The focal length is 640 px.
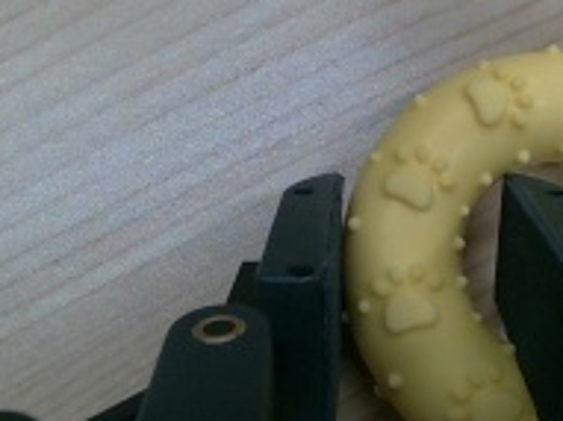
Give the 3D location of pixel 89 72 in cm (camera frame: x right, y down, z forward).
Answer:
(-3.6, -2.6, 12.5)

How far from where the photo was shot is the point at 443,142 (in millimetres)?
84

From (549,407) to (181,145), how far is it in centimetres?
7.7

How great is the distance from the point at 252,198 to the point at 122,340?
3.3cm

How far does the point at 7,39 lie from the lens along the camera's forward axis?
0.13 metres

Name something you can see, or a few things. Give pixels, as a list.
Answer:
- yellow ring toy (428, 281)

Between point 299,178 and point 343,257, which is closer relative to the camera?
point 343,257

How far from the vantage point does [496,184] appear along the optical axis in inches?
3.82

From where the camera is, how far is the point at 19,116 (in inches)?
4.89

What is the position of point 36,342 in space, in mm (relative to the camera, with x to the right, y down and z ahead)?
(-41, 22, 115)

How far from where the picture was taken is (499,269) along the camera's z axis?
0.09 metres

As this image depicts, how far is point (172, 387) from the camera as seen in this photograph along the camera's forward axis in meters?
0.06

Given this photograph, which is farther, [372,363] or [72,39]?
[72,39]

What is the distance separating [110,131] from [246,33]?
0.103ft

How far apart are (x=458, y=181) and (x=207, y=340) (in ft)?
0.13

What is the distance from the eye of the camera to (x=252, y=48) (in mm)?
124

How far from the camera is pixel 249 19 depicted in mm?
125
